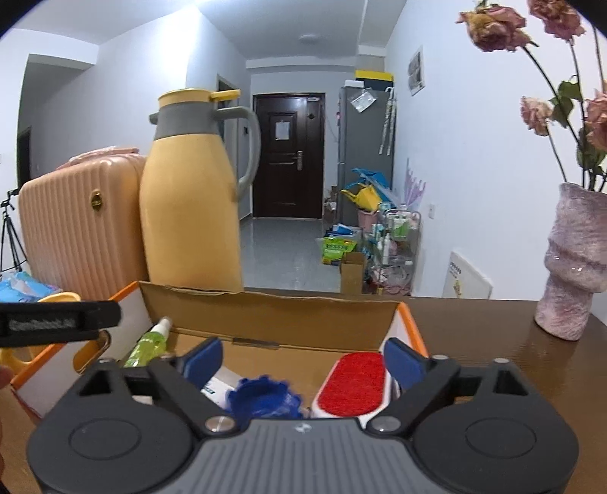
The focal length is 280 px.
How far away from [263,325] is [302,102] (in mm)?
4454

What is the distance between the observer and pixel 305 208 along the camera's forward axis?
14.444 ft

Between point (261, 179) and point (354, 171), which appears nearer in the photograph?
point (354, 171)

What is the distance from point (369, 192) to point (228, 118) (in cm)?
224.0

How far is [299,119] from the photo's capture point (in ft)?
12.923

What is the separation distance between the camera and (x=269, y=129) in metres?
4.049

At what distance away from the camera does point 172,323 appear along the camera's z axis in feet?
1.104

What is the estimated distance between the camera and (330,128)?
3916mm

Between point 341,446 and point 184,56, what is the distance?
9.891 feet

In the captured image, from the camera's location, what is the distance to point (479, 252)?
3.316 feet

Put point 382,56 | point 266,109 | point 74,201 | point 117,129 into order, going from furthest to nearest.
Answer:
point 266,109 > point 382,56 > point 117,129 > point 74,201

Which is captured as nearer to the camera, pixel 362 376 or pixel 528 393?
pixel 528 393

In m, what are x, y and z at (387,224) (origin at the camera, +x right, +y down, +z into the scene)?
(0.553, -0.331, 1.813)

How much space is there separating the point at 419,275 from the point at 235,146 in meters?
3.151

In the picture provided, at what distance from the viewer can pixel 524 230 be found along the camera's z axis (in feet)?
2.276

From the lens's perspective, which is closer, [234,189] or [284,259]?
[234,189]

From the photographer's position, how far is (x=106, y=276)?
0.341m

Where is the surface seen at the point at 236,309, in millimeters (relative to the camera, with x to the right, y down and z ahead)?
(-78, 40, 316)

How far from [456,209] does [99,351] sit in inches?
57.20

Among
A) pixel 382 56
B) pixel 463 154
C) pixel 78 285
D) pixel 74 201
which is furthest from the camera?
pixel 382 56

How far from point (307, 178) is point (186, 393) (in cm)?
442.8

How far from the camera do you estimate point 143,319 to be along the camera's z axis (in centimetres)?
32.7

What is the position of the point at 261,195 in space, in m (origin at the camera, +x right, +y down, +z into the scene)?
(-0.696, -1.274, 4.414)
